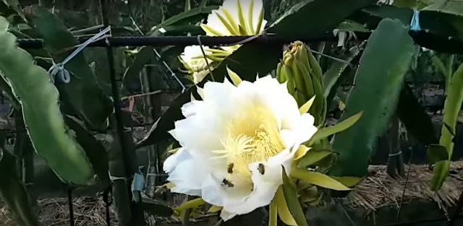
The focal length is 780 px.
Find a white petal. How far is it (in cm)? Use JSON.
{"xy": [262, 183], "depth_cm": 96.4}
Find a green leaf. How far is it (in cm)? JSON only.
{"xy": [373, 97], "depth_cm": 108.1}
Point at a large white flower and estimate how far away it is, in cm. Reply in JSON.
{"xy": [237, 144], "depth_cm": 101.0}
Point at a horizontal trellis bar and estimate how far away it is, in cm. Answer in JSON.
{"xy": [194, 41], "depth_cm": 120.1}
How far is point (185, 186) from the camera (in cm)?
101.6
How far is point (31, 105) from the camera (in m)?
1.09
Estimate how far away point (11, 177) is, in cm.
135.9
